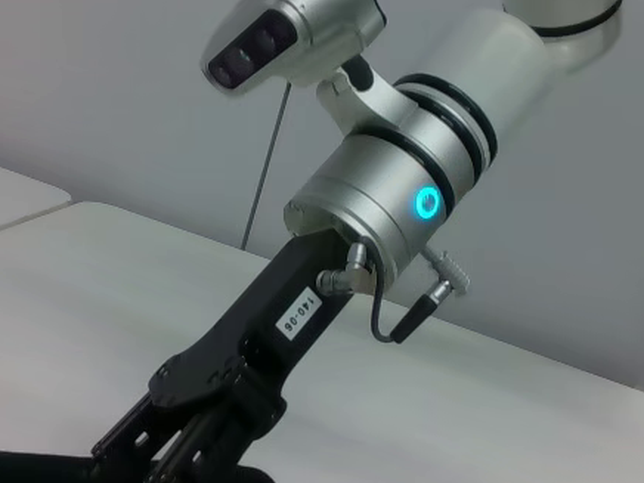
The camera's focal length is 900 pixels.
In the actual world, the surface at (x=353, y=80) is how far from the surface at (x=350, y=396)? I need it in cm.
27.0
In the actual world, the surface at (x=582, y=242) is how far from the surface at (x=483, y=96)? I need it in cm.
44.8
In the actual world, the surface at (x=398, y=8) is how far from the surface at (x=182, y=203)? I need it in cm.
27.9
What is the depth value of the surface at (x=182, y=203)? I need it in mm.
890
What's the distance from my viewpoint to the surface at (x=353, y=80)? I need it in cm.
41.4
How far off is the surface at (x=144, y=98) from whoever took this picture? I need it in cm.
86.8
